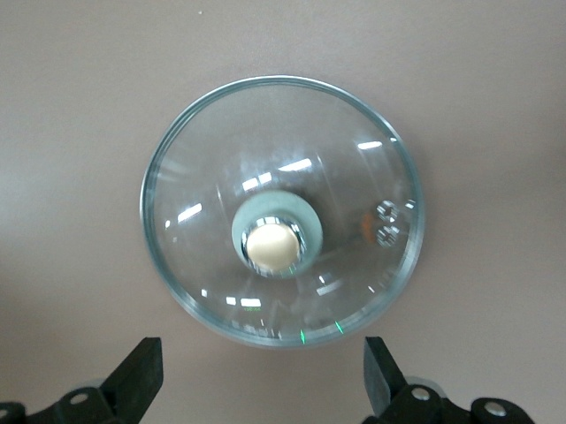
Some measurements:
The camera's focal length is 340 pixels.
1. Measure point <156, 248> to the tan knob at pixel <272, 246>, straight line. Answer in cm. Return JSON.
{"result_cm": 12}
